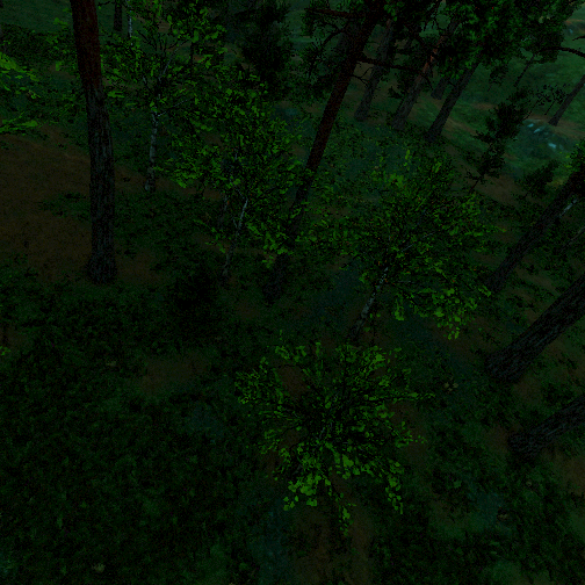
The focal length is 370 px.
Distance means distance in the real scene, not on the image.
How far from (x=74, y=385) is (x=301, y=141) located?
74.7 ft

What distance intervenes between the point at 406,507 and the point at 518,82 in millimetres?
53393

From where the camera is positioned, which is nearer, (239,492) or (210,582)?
(210,582)

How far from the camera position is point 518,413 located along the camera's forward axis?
583 inches

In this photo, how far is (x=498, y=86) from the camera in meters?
45.5

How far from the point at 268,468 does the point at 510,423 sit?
938 centimetres

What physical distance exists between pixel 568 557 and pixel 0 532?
15132 millimetres

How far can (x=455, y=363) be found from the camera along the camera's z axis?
634 inches

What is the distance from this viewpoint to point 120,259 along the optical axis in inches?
621

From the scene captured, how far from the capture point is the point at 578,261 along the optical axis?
79.7 feet

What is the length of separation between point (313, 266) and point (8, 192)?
14.9 metres

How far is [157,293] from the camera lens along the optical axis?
15.0m

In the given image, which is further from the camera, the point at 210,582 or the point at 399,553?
the point at 399,553

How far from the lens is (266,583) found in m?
9.36

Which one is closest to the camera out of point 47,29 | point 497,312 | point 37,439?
point 37,439

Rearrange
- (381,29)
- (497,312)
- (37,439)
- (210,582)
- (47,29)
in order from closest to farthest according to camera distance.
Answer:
(210,582)
(37,439)
(497,312)
(47,29)
(381,29)

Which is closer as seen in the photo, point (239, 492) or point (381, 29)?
point (239, 492)

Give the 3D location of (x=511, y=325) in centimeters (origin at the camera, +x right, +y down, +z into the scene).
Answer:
(1031, 151, 1806)

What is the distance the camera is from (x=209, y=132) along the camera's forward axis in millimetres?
24944

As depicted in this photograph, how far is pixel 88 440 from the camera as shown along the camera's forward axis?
1040 cm

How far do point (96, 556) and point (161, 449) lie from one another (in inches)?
107

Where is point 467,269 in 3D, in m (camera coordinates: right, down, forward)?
(9.68, -1.32, 21.03)

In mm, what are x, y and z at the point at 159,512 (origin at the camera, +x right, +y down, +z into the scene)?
(-3472, 5675, 9805)
